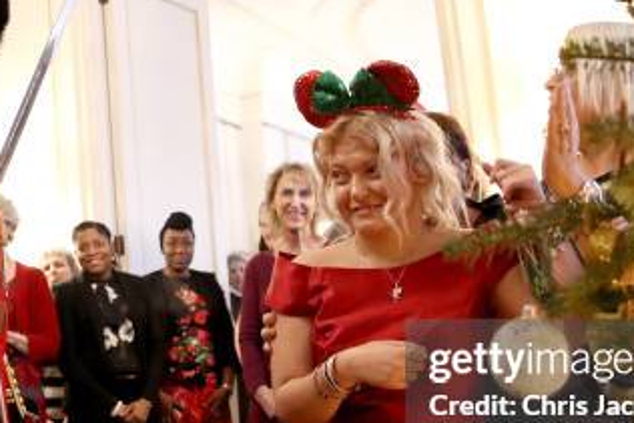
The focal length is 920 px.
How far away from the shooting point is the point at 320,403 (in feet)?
4.45

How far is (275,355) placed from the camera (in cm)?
150

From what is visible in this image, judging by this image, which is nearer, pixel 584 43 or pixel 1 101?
pixel 584 43

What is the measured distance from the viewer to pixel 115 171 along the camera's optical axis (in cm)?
422

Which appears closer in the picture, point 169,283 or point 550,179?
point 550,179

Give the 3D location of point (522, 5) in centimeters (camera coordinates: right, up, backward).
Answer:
(74, 74, -335)

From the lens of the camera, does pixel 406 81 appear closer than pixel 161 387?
Yes

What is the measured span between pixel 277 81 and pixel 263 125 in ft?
1.51

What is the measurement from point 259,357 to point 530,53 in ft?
4.73

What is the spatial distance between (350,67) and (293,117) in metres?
0.76

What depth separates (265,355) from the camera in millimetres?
3109

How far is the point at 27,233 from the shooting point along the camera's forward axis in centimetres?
428

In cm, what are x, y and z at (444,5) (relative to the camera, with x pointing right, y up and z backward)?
(48, 77, -349)

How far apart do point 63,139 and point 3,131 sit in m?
0.37

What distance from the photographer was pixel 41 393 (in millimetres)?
3309

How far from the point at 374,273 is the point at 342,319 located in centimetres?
9

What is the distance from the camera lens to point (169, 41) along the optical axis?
4.58 meters

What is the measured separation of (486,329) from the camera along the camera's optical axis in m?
1.20

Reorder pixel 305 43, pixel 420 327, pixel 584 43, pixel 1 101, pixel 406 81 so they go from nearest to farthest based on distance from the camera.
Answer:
pixel 584 43
pixel 420 327
pixel 406 81
pixel 1 101
pixel 305 43

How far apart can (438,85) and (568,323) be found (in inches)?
382

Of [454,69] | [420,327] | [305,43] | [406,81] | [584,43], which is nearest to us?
[584,43]

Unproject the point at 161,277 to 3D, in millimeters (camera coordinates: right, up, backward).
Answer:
(-642, -274, -3777)

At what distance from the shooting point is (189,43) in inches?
185
